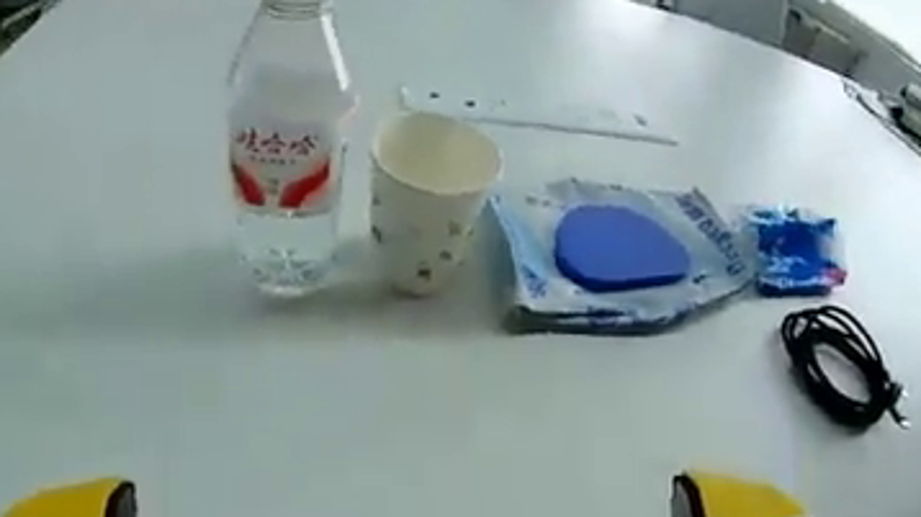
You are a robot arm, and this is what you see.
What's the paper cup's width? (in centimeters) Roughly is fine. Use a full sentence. From the image, the width of the paper cup is estimated at 5 centimeters.
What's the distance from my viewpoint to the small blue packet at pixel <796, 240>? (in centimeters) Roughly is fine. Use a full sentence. The small blue packet at pixel <796, 240> is at a depth of 38 centimeters.
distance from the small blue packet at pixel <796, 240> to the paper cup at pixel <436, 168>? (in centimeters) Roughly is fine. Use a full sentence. The real-world distance between the small blue packet at pixel <796, 240> and the paper cup at pixel <436, 168> is approximately 34 centimeters.
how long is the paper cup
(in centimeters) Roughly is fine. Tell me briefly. Tip to tip, the paper cup measures about 10 centimeters.
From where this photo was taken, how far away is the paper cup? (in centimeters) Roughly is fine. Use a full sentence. Measured from the camera, the paper cup is 28 centimeters away.
